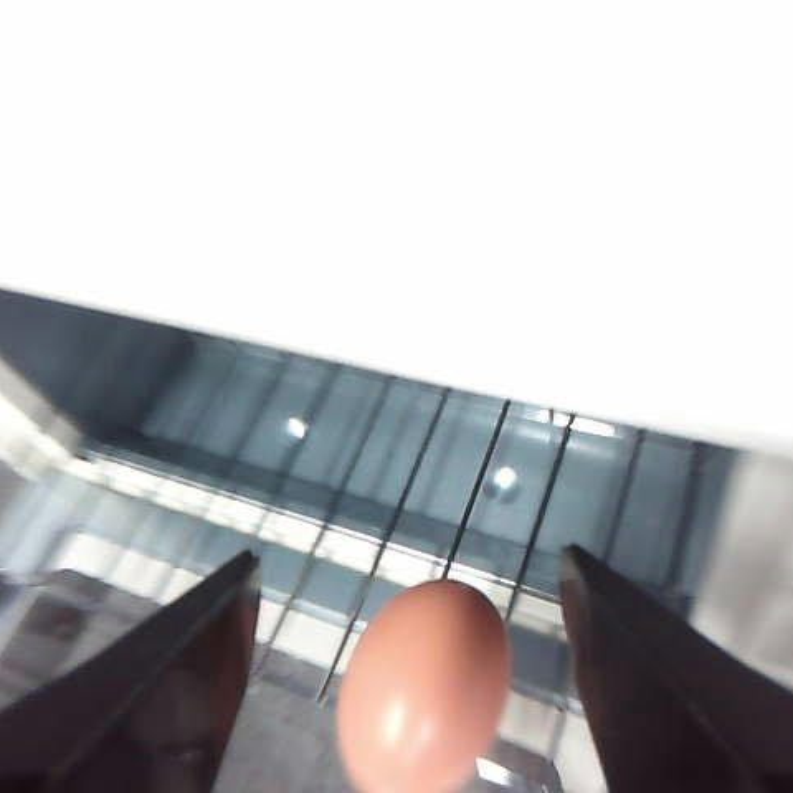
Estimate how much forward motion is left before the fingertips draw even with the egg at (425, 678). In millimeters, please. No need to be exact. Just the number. 7
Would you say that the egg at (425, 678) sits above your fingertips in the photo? no
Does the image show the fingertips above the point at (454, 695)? yes
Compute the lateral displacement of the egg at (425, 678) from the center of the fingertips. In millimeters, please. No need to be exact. right 2
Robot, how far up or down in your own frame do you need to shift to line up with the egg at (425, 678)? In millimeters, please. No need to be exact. down 28
